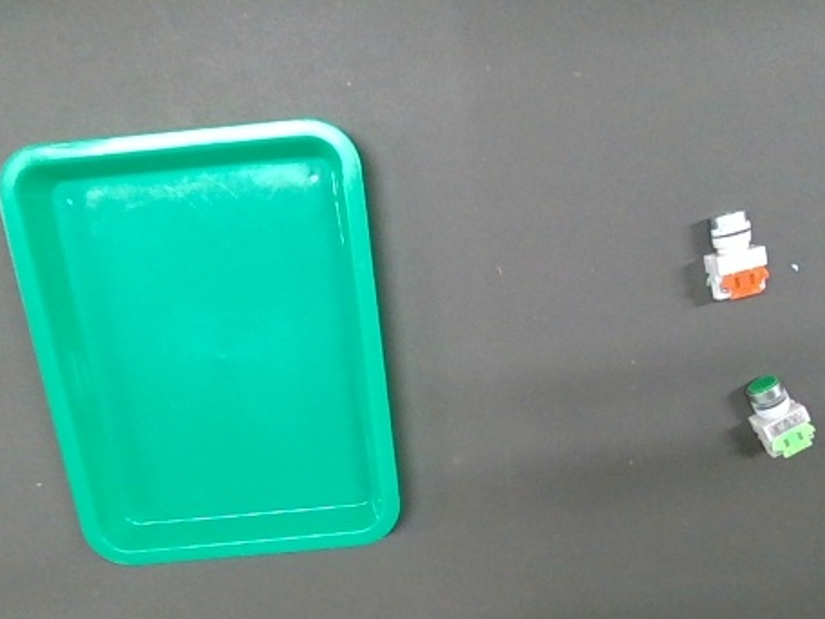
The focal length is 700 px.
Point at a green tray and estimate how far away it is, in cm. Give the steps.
Pixel: (194, 266)
Opposite edges: (174, 133), (222, 556)
Size in the image = sqrt((222 - 174)^2 + (556 - 133)^2) = 426 px
Actual size ≈ 33.1 cm
Depth = focal length * actual size / size in the image = 700 * 33.1 / 426 = 54.4 cm
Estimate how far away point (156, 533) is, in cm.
59.5
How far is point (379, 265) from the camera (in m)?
0.547
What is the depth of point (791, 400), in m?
0.565
